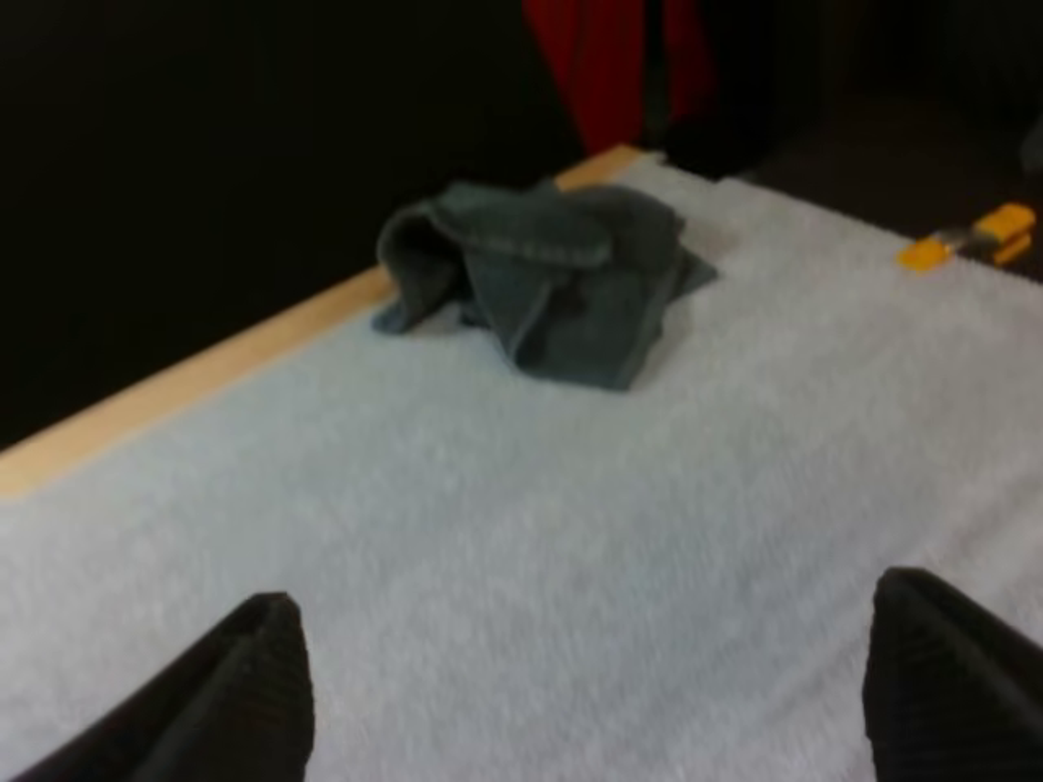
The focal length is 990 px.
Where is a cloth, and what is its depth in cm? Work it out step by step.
Position in the image: (574, 276)
Edges: (379, 248), (673, 297)
Size in pixels = √((673 − 379)² + (297 − 248)²) = 298 px
True size ≈ 21.6 cm
Distance from the camera = focal length × true size / size in pixels = 990 × 21.6 / 298 = 71.8 cm
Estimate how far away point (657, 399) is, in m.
0.643
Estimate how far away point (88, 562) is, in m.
0.578
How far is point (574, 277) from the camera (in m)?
0.726
